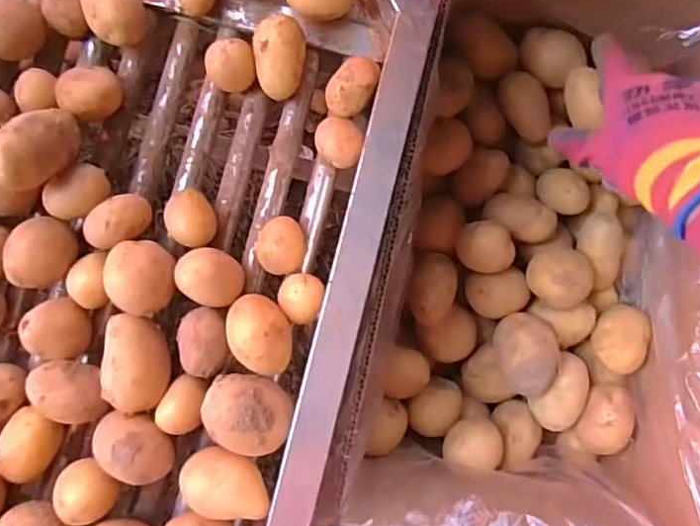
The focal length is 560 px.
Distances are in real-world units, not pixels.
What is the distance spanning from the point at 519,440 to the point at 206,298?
290 millimetres

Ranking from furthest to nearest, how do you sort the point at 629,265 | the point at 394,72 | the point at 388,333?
1. the point at 629,265
2. the point at 388,333
3. the point at 394,72

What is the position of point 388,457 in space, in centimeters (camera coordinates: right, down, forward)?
(3.2, 15.5, 46.3)

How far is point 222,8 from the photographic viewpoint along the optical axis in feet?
1.324

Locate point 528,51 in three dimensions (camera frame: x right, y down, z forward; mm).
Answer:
(157, -185, 469)

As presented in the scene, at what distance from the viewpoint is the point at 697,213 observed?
0.287m

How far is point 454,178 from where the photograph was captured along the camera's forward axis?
0.495 meters

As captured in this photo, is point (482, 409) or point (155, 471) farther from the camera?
point (482, 409)

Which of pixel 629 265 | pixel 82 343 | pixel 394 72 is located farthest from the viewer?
pixel 629 265

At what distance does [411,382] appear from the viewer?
1.550 feet

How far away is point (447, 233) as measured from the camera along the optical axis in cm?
48.3

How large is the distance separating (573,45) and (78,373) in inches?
17.73

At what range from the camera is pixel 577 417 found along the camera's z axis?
0.468m

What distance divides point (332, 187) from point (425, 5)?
0.139 m

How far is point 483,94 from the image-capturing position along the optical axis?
0.480 m

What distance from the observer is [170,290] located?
374 mm

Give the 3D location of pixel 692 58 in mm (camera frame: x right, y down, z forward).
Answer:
(287, -171, 439)

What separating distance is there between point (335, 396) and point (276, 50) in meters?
0.228

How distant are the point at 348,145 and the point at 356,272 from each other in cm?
9.1

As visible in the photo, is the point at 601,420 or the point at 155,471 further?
the point at 601,420

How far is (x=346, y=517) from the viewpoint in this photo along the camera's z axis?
375 mm

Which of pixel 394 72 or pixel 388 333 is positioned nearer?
pixel 394 72

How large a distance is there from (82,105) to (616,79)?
1.165ft
